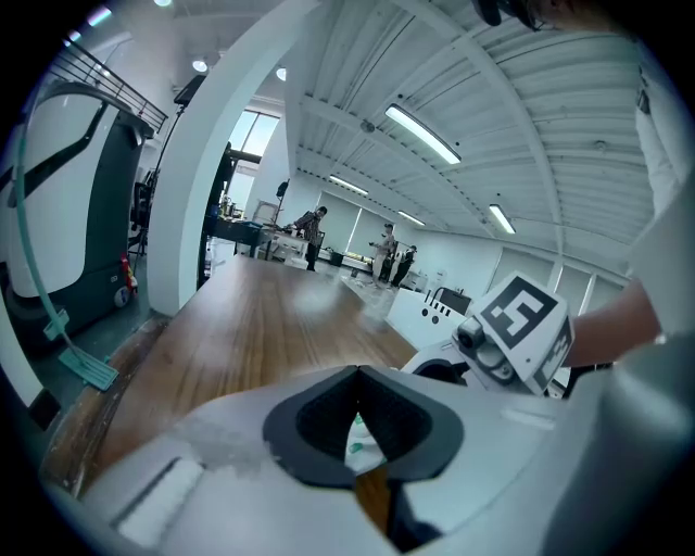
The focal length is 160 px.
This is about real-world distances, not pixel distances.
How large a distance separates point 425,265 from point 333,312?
5179 mm

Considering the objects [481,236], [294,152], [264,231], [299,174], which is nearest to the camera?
[264,231]

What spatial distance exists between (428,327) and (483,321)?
220.5 cm

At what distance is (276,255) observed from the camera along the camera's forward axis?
4.02 metres

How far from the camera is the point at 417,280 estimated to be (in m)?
5.06

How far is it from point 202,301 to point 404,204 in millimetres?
5369

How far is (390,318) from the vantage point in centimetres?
276.0

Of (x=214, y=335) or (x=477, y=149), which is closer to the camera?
(x=214, y=335)

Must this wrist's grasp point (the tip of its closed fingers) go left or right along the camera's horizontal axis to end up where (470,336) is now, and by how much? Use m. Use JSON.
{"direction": "right", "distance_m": 0.100}

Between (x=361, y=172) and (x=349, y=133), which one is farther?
(x=361, y=172)

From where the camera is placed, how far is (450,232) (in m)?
4.67

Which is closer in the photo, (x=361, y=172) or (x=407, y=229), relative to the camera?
(x=361, y=172)

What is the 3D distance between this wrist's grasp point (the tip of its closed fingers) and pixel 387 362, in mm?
296

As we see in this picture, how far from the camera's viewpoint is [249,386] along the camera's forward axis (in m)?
0.19

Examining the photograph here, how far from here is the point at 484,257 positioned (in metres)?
3.87

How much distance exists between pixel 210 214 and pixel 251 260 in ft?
2.73

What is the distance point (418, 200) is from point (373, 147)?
7.249 ft

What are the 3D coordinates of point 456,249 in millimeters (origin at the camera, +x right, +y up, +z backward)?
(3208, 1000, -4470)

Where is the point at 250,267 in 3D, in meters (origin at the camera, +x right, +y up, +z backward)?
(-0.444, 0.062, -0.648)

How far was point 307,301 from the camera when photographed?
21.47 inches

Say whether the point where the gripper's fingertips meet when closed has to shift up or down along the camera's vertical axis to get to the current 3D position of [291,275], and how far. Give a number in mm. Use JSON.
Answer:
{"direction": "up", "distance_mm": 84}

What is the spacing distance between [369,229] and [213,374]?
5571 millimetres

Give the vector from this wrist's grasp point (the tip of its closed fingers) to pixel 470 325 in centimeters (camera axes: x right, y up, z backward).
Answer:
(10.4, 1.2, -2.2)

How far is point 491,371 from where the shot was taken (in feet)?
0.34

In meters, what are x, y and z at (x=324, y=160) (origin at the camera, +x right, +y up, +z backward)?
(-0.709, 3.128, -3.606)

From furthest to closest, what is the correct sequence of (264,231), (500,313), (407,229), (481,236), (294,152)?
1. (407,229)
2. (481,236)
3. (294,152)
4. (264,231)
5. (500,313)

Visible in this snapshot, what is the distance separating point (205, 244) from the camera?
1.07m
